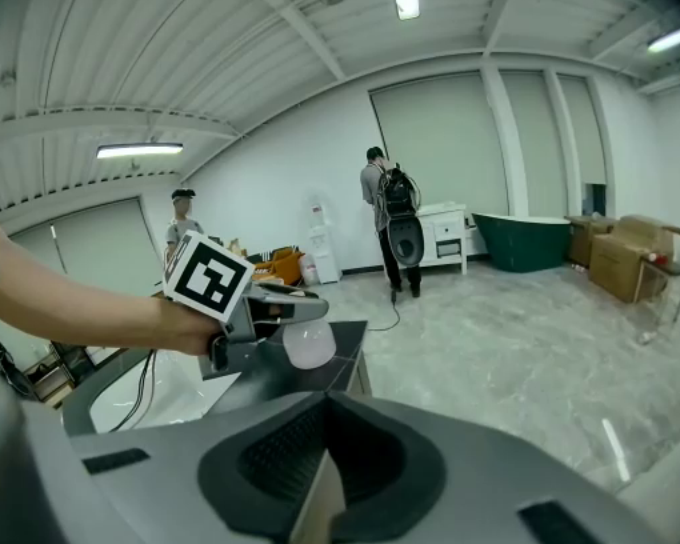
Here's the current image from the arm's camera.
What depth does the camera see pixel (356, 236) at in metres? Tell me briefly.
Its depth is about 2.84 m.

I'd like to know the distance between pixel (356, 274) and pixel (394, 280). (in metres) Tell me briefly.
Approximately 0.99 m.

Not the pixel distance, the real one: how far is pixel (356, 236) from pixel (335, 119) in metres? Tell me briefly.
Roughly 1.63 m in a straight line.

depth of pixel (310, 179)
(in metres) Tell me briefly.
About 2.77 m from the camera.

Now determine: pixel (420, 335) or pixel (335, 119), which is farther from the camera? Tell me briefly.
It would be pixel (335, 119).

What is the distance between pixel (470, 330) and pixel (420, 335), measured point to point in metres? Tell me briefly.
Close to 0.36 m.

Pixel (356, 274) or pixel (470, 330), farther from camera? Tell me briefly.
Pixel (356, 274) is farther.

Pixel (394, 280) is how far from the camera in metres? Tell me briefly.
2.04 m.

